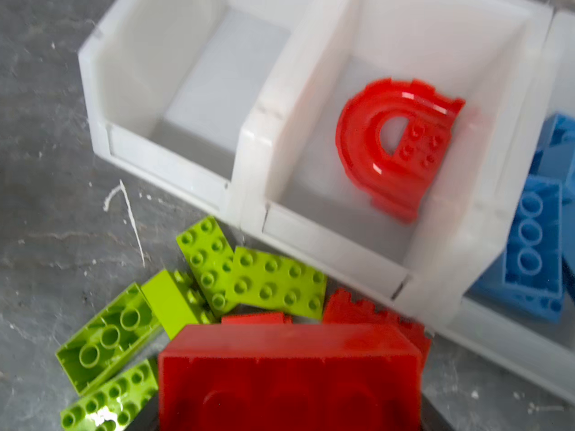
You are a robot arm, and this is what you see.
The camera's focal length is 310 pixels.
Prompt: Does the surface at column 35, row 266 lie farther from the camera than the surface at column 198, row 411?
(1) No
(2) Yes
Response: (2)

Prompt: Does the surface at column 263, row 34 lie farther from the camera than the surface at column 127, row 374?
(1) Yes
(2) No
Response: (1)

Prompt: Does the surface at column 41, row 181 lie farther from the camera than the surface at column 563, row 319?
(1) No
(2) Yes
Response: (2)

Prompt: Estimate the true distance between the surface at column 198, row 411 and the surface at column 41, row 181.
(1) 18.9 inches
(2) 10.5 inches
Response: (2)

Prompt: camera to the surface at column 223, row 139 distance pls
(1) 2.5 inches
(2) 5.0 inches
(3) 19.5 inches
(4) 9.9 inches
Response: (4)

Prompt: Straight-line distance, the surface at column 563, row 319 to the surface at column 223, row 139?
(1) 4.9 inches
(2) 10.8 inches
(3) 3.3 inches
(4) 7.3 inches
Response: (2)

